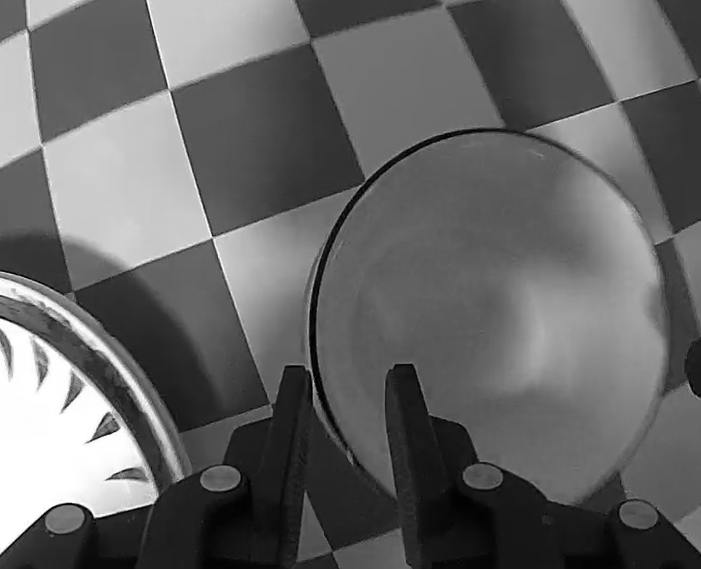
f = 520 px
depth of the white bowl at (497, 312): 18.7 centimetres
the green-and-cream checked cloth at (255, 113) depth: 22.5 centimetres
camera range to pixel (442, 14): 23.5 centimetres
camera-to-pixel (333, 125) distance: 22.8 centimetres
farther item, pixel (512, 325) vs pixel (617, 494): Pixel (617, 494)
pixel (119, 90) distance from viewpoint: 22.1 centimetres
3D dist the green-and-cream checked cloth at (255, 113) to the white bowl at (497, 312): 13.9 centimetres
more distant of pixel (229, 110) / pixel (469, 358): Pixel (229, 110)
